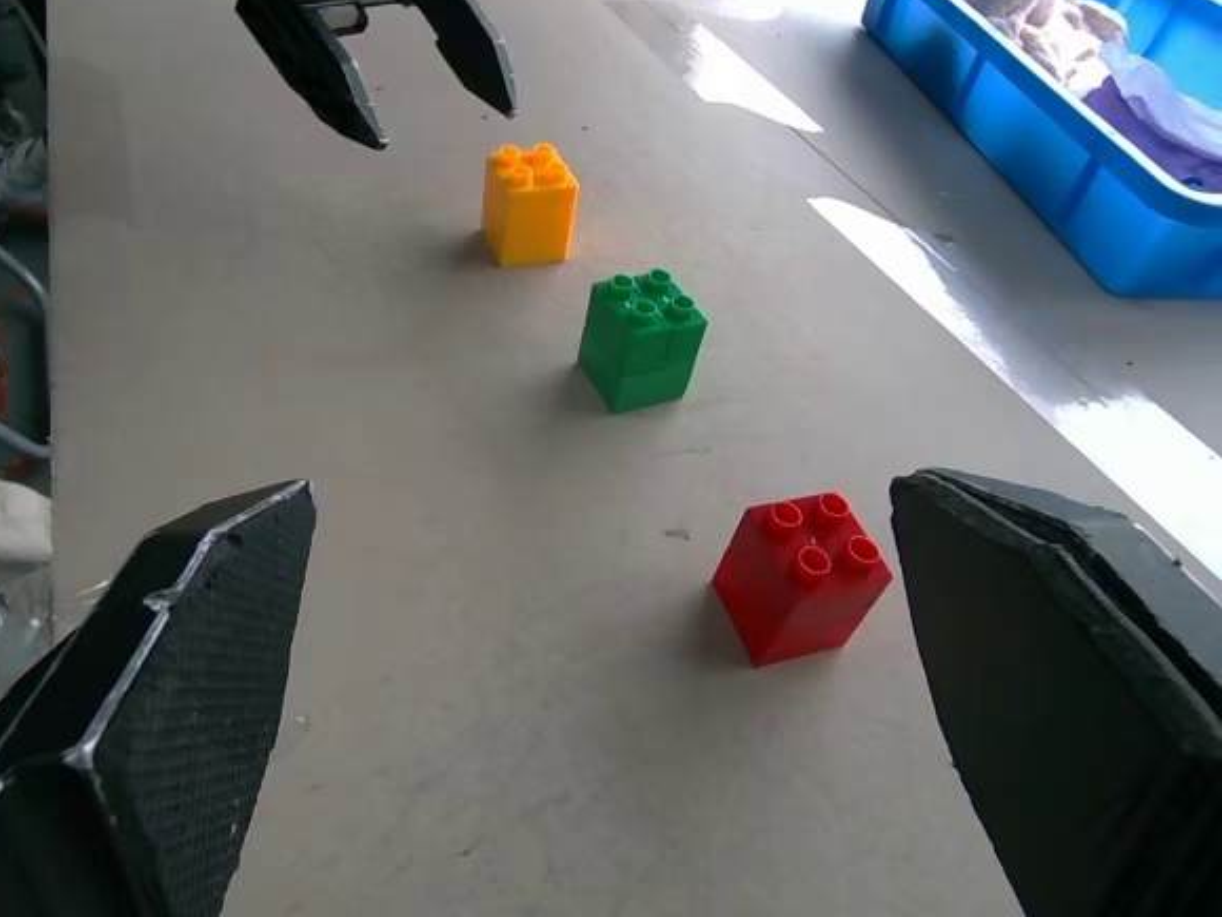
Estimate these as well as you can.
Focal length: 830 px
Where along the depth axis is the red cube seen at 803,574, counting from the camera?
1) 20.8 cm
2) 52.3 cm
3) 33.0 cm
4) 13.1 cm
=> 1) 20.8 cm
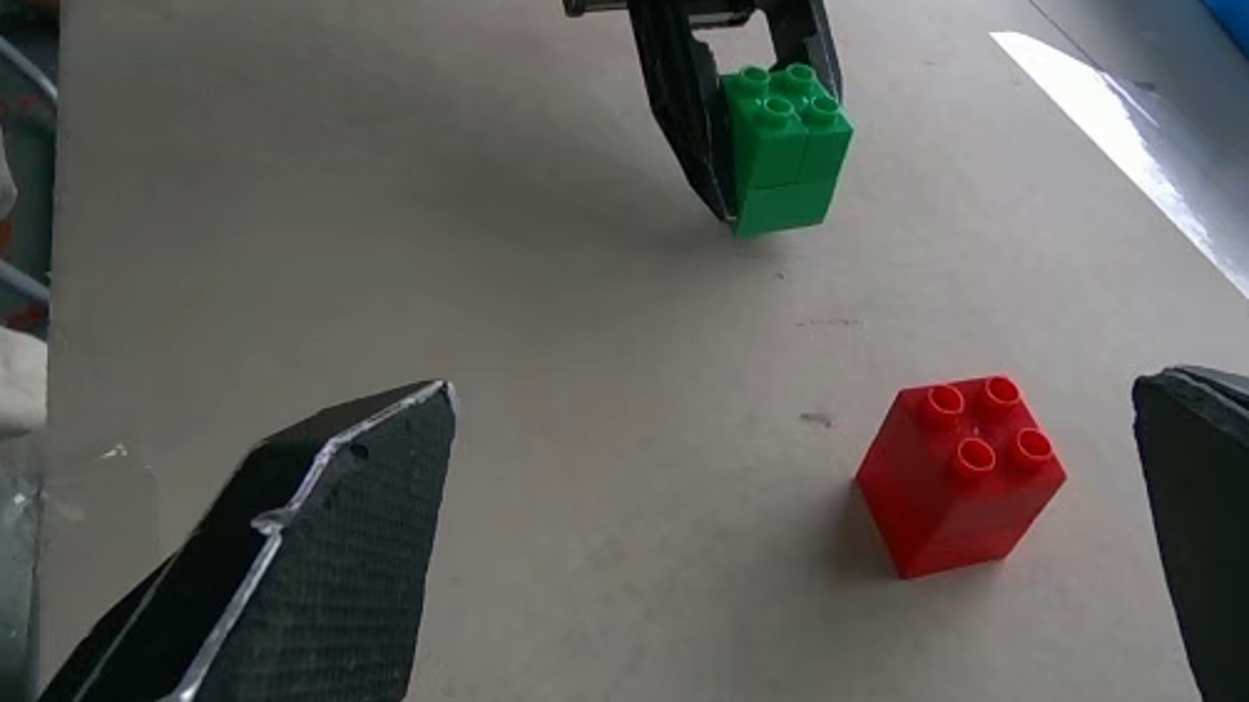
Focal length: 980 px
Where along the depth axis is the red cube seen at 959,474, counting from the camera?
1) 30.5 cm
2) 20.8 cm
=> 2) 20.8 cm
